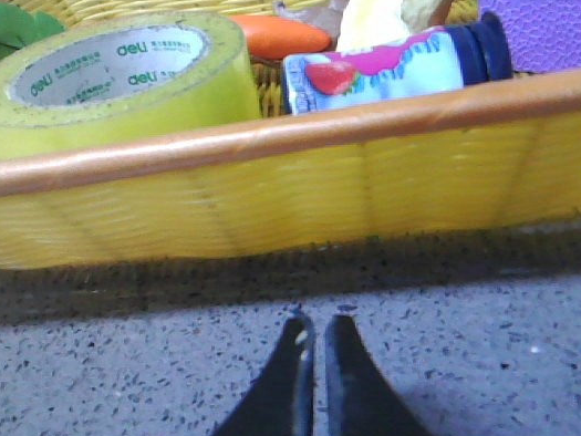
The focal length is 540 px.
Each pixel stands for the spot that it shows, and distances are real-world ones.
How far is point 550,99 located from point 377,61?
0.282ft

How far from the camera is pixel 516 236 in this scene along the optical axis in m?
0.18

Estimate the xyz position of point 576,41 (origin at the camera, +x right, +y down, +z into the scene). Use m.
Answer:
(0.125, -0.077, 0.232)

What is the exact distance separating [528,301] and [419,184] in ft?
0.17

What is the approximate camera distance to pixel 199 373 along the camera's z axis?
16.6 cm

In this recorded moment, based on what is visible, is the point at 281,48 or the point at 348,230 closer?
the point at 348,230

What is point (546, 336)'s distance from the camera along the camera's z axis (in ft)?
0.50

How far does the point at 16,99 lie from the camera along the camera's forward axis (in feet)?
0.69

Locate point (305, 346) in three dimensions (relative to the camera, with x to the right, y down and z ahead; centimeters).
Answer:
(0.3, 2.3, 9.8)

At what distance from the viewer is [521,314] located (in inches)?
6.29

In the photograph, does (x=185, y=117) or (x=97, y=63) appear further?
(x=97, y=63)

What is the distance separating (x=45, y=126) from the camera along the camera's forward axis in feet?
0.60

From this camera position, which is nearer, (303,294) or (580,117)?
(580,117)

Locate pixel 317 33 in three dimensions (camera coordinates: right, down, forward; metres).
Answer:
(0.015, -0.101, 0.294)

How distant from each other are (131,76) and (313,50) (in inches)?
3.83

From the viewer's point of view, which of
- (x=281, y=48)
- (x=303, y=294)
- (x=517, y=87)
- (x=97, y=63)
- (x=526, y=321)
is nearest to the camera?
(x=517, y=87)

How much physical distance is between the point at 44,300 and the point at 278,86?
0.560 ft

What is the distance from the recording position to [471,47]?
0.18m

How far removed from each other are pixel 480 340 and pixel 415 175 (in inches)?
2.09

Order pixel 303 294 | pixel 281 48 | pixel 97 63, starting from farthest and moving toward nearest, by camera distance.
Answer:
pixel 281 48
pixel 97 63
pixel 303 294

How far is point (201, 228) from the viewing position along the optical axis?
0.547 feet

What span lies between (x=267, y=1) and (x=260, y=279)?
0.24 metres

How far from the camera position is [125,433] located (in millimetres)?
155
